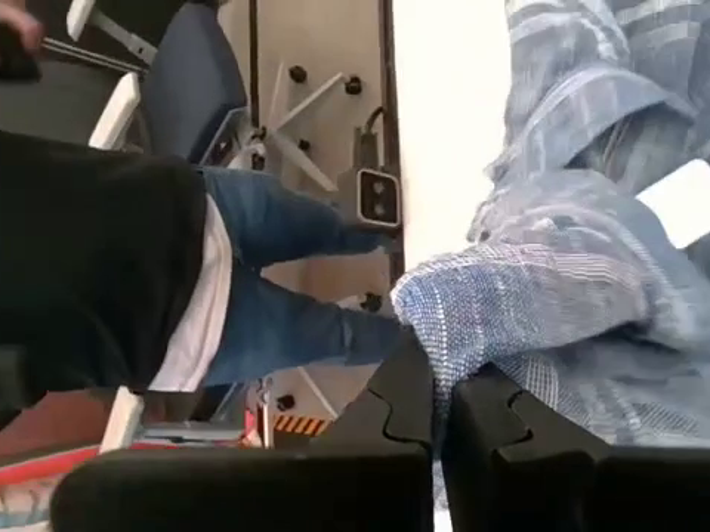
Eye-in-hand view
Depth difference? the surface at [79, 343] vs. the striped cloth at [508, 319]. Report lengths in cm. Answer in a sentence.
Depth-wise, the surface at [79, 343] exceeds the striped cloth at [508, 319] by 56.7 cm.

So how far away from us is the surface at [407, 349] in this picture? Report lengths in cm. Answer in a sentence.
Measured from the camera, the surface at [407, 349] is 8.9 cm away.

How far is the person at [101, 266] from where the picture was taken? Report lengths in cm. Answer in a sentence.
The person at [101, 266] has a depth from the camera of 65.0 cm.

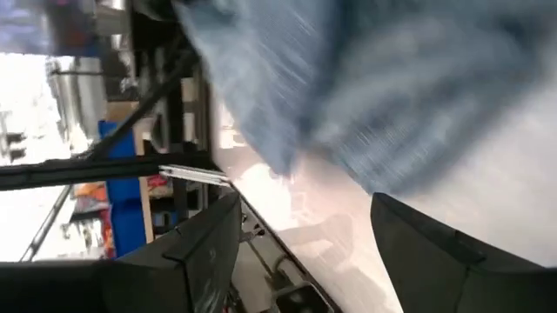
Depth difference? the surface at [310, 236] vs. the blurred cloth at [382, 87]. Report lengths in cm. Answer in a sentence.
Depth-wise, the surface at [310, 236] exceeds the blurred cloth at [382, 87] by 11.7 cm.

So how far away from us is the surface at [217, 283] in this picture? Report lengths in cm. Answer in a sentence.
Measured from the camera, the surface at [217, 283] is 7.6 cm away.

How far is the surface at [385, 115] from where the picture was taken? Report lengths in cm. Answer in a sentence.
The surface at [385, 115] has a depth from the camera of 17.5 cm.

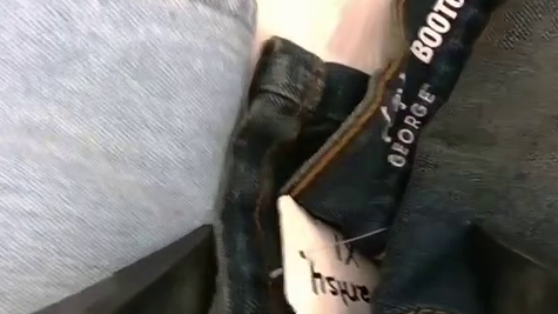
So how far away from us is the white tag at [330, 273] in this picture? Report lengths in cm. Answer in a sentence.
Measured from the camera, the white tag at [330, 273] is 11.7 cm away.

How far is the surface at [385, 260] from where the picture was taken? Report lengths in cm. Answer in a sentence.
The surface at [385, 260] has a depth from the camera of 11.1 cm.

